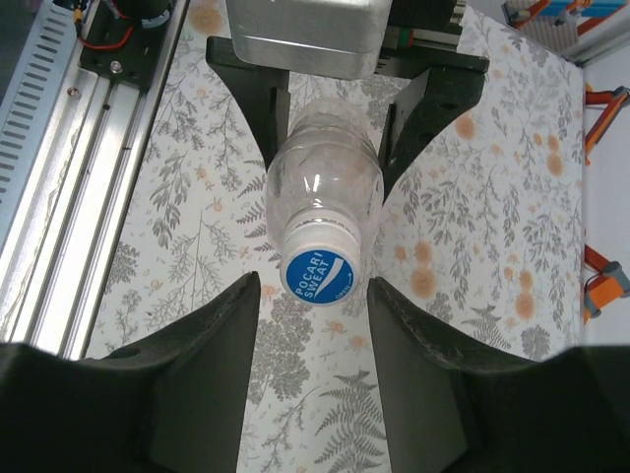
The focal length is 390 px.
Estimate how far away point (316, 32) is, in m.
0.12
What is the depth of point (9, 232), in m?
0.36
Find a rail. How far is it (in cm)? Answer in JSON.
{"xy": [54, 168], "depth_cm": 38.4}
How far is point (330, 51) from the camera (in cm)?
12.5
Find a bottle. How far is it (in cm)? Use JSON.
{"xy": [325, 182], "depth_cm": 17.3}
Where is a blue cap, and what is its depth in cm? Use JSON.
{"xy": [320, 275], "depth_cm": 14.7}
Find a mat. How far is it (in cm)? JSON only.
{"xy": [472, 197], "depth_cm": 59.1}
